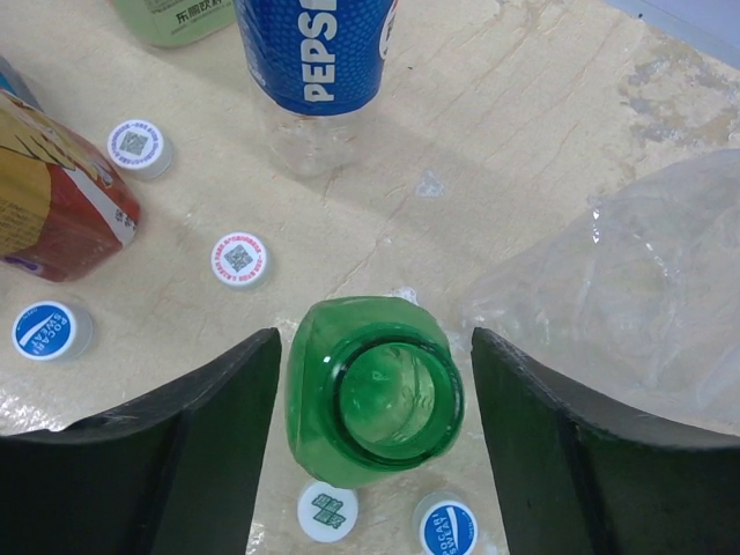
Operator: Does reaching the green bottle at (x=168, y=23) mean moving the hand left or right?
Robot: left
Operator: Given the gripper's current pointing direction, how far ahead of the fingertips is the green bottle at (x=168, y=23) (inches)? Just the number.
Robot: 7.1
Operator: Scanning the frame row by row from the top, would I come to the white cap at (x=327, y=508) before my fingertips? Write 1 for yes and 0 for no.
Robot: 0
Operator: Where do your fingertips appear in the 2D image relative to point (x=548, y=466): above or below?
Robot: above
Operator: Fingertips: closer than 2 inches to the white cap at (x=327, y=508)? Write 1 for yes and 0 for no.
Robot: 0
